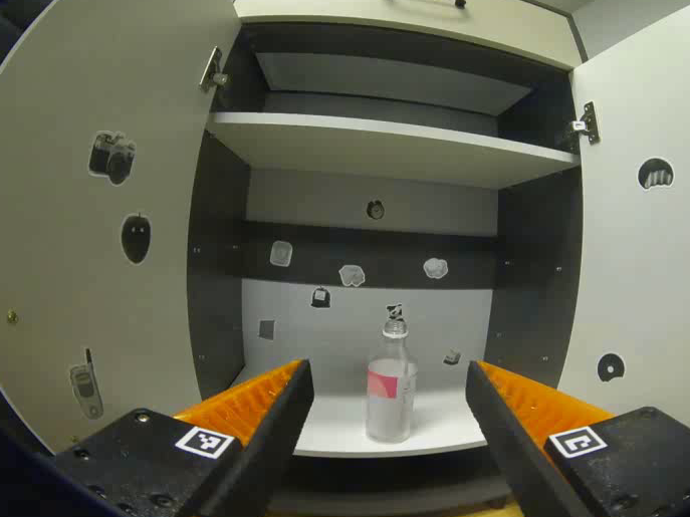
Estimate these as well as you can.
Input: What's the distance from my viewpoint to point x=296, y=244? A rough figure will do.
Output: Looks like 57 cm.
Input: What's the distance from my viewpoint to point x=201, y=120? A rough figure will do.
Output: Looks like 29 cm.
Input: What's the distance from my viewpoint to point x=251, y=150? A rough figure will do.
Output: Looks like 44 cm.
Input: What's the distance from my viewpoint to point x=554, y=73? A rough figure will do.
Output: Looks like 33 cm.
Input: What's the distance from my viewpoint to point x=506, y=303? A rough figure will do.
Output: Looks like 51 cm.
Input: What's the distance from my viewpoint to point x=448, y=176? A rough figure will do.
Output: Looks like 51 cm.
